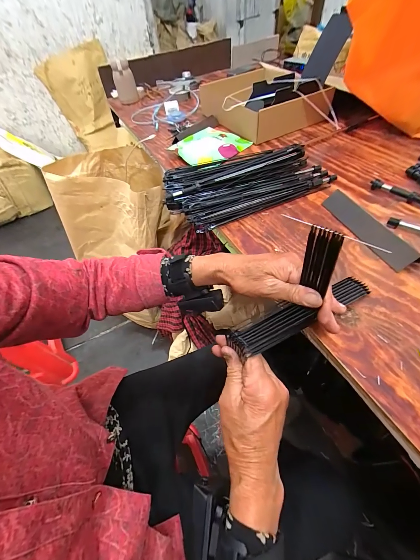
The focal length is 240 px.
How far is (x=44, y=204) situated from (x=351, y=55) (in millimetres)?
2384

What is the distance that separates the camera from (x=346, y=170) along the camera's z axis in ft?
1.863

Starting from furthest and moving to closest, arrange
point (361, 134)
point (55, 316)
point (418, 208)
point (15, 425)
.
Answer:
1. point (361, 134)
2. point (418, 208)
3. point (55, 316)
4. point (15, 425)

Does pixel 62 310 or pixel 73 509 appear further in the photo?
pixel 62 310

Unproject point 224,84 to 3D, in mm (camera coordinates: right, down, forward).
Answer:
(59, -772, 951)

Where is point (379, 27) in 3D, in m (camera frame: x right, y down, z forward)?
(0.341, -0.508, 0.484)

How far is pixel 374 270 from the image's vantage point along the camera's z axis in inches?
14.96

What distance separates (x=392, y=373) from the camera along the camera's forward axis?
28.4cm

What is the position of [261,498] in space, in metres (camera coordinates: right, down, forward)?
(0.045, 0.191, 0.211)

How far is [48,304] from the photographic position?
0.892 feet

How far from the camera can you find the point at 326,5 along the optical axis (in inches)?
74.05

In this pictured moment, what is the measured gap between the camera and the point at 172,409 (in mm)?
474

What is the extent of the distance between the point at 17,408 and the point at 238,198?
0.454 meters

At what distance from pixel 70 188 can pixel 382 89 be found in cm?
88.8

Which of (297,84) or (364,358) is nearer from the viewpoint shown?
(364,358)

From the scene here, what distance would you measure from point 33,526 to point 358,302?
408 mm

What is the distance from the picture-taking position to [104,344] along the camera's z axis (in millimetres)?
1221

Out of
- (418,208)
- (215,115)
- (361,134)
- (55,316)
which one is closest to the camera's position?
(55,316)

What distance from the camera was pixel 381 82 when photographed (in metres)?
0.594

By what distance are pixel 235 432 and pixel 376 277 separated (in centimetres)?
31.0

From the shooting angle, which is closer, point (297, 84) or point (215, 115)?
point (297, 84)

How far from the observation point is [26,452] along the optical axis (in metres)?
0.217

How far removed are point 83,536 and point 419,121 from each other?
99.1cm
